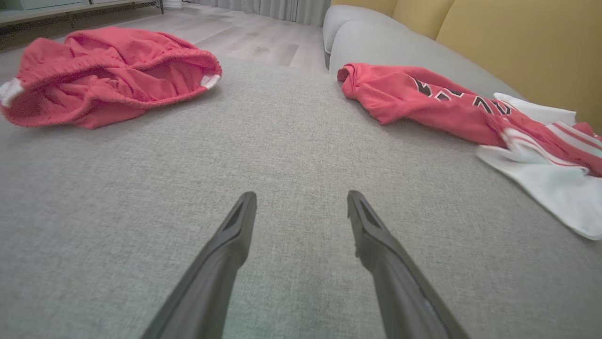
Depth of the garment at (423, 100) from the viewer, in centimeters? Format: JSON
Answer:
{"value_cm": 23}
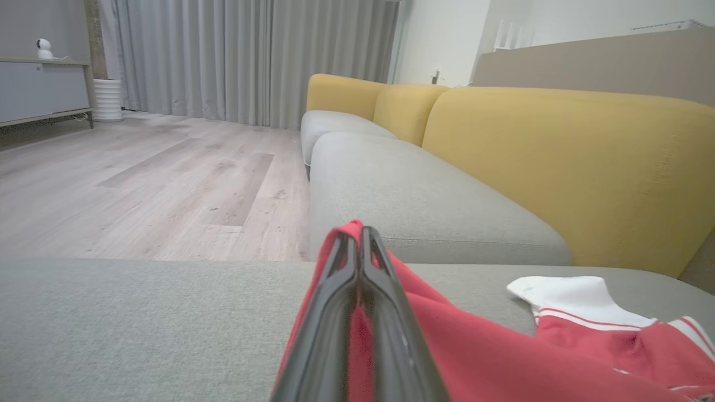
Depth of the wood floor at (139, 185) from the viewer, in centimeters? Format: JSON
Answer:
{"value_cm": 129}
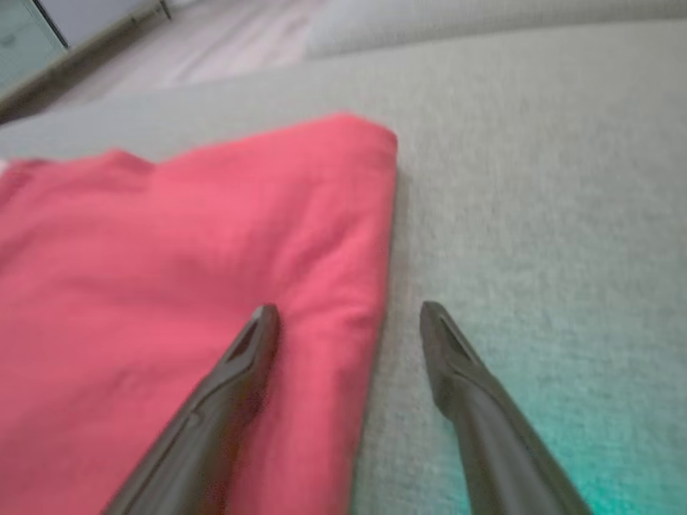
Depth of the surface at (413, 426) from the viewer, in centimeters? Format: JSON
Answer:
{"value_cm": 9}
